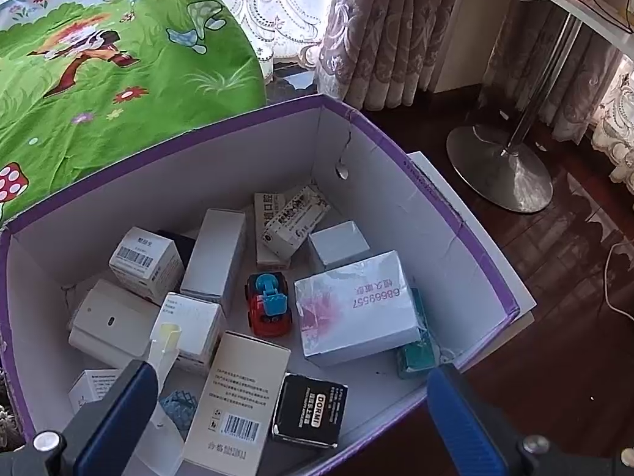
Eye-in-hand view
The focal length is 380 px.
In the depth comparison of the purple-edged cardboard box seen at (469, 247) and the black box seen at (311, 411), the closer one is the black box.
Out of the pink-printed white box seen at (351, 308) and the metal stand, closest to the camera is the pink-printed white box.
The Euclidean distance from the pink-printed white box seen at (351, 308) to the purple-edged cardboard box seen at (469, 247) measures ten centimetres.
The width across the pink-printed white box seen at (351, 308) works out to nine centimetres.
